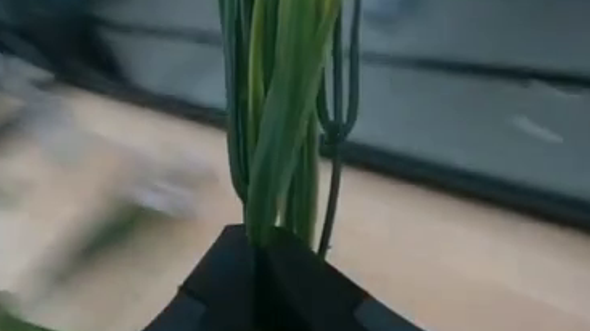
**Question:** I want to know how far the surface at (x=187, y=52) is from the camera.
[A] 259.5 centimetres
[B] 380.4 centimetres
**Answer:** A

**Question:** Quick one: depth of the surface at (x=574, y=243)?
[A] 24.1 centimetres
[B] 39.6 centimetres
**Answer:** B

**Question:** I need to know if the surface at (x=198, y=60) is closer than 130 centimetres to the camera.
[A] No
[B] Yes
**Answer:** A

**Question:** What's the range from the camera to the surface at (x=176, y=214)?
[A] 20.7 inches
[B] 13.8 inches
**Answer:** A

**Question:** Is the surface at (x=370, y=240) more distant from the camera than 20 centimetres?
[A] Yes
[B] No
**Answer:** A

